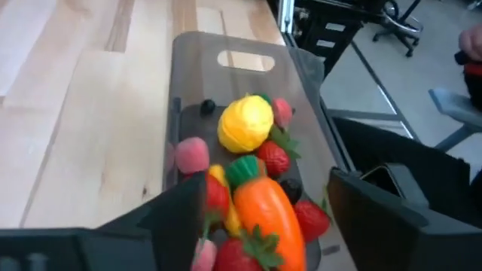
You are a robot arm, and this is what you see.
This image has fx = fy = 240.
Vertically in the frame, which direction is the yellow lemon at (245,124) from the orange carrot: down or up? Up.
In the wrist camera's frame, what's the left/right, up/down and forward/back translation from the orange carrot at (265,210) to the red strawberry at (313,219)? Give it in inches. Right 1.5in, down 0.4in and forward 0.5in.
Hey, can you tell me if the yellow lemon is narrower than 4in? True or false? True.
